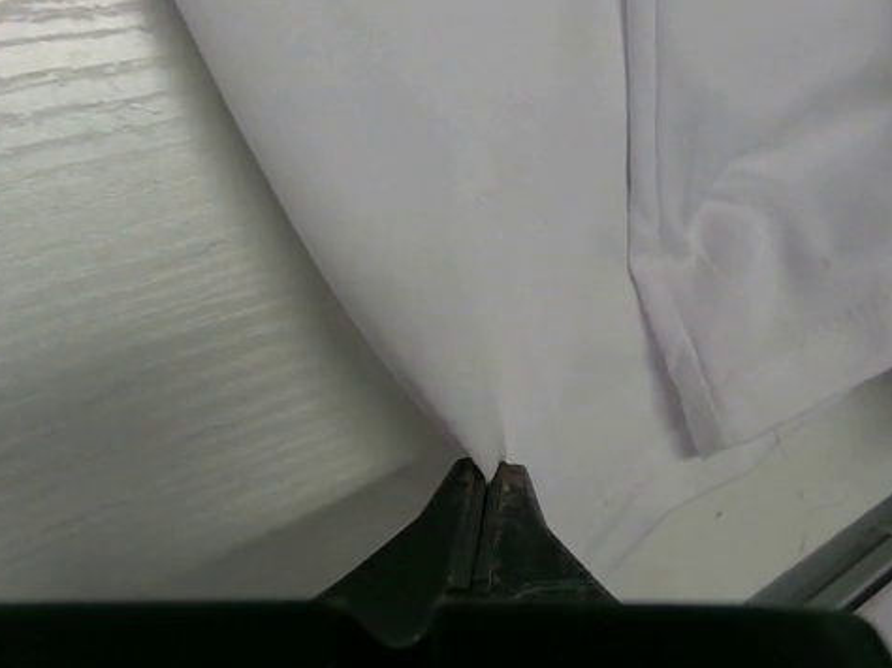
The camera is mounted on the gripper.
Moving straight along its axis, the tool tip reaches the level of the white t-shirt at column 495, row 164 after 62 mm.
